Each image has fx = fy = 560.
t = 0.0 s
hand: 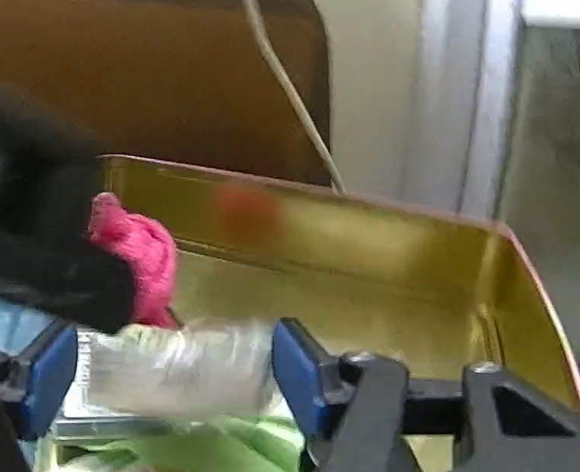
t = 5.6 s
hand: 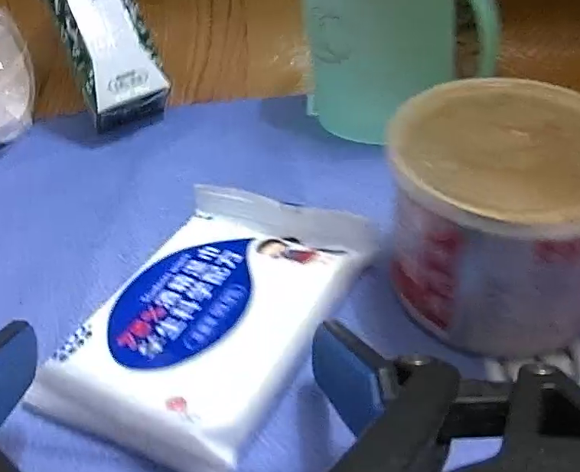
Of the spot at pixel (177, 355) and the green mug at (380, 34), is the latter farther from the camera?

Yes

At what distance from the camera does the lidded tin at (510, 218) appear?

14.0 centimeters

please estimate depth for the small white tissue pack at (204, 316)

17.5 centimeters

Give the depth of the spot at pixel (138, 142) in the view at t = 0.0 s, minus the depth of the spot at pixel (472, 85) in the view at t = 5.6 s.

24.4 centimeters

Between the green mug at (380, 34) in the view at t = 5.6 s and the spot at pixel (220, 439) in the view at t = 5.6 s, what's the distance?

18.8 centimeters

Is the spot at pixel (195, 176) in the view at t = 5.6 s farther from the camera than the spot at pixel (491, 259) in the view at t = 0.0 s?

No

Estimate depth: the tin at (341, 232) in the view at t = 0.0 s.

40.3 centimeters

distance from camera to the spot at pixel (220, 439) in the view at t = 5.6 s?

14.0 centimeters

